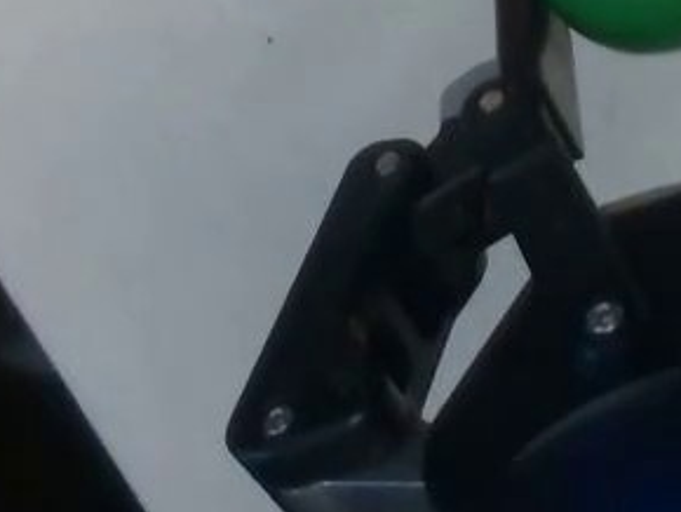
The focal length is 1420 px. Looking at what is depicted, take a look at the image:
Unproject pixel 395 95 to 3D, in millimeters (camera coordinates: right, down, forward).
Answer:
(21, -64, 563)

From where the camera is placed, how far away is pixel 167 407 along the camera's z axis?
2.348 feet

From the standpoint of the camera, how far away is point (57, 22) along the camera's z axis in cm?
58.4

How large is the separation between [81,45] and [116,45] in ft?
0.050

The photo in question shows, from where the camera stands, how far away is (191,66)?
1.904 ft

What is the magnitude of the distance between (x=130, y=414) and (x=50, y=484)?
0.565 ft

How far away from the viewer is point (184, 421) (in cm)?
71.8

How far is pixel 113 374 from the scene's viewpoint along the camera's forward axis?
71.0 cm

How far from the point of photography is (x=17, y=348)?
0.787m

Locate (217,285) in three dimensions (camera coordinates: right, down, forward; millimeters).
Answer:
(-55, 13, 654)

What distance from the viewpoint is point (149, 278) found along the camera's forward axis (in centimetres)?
66.2

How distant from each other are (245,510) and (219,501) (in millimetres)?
14

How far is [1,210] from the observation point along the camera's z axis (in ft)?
2.162

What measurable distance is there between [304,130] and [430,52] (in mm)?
69

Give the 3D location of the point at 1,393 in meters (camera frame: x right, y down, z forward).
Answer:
(-0.186, 0.075, 0.830)

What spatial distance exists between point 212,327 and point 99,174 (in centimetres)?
9.1

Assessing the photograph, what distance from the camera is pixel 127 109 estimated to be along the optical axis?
603mm
